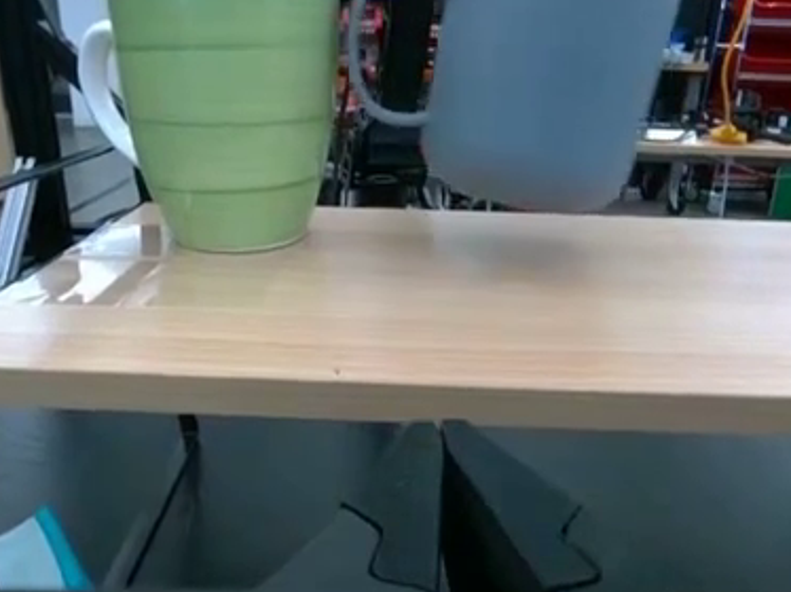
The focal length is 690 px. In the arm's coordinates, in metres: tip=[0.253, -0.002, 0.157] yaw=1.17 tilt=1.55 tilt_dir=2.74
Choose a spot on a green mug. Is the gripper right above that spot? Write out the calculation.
Green mug: pixel (218, 32)
Going straight down, the gripper lands at: (425, 582)
Error right in the image ≈ -0.065 m
Error up in the image ≈ 0.167 m
Image right, in the arm's axes = (cos(yaw), sin(yaw)) = (cos(1.17), sin(1.17)) = (0.390, 0.921)
Image up, in the arm's axes = (-sin(yaw), cos(yaw)) = (-0.921, 0.390)
Move = error right · image right + error up · image up = -0.065 · (0.390, 0.921) + 0.167 · (-0.921, 0.390) = (-0.179, 0.005) m
New position = tip + move = (0.253, -0.002) + (-0.179, 0.005) = (0.074, 0.003) m
Distance to move = √((-0.179)² + 0.005²) = 0.179 m
Lined up (within 0.02 m)? 0.179 ≥ 0.02, so no
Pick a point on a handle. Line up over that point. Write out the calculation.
Handle: pixel (92, 45)
Going straight down, the gripper lands at: (425, 582)
Error right in the image ≈ -0.132 m
Error up in the image ≈ 0.225 m
Image right, in the arm's axes = (cos(yaw), sin(yaw)) = (cos(1.17), sin(1.17)) = (0.390, 0.921)
Image up, in the arm's axes = (-sin(yaw), cos(yaw)) = (-0.921, 0.390)
Move = error right · image right + error up · image up = -0.132 · (0.390, 0.921) + 0.225 · (-0.921, 0.390) = (-0.259, -0.034) m
New position = tip + move = (0.253, -0.002) + (-0.259, -0.034) = (-0.006, -0.036) m
Distance to move = √((-0.259)² + (-0.034)²) = 0.261 m
Lined up already (within 0.02 m)? 0.261 ≥ 0.02, so no
